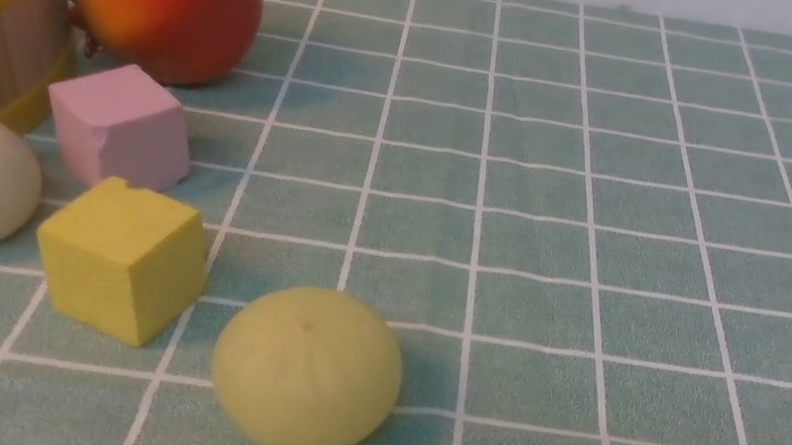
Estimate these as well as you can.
> Please work out how wide the yellow cube is.
A) 12 mm
B) 54 mm
C) 6 mm
D) 25 mm
B) 54 mm
> Give the depth of the yellow cube relative to the camera.
A) 585 mm
B) 405 mm
C) 280 mm
C) 280 mm
